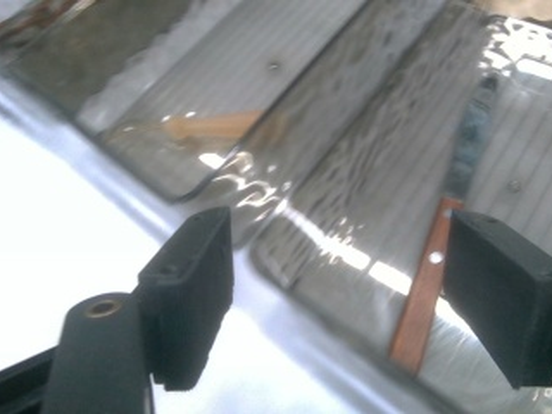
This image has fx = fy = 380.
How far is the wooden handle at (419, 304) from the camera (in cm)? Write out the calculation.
True size ~ 9.7 cm
Opposite edges: (403, 365), (448, 197)
Size in the image = sqrt((448 - 403)**2 + (365 - 197)**2) = 174 px
Depth = focal length * true size / size in the image = 380 * 9.7 / 174 = 21.2 cm
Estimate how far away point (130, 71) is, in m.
0.272
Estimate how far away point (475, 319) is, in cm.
8.6
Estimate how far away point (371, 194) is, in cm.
22.9
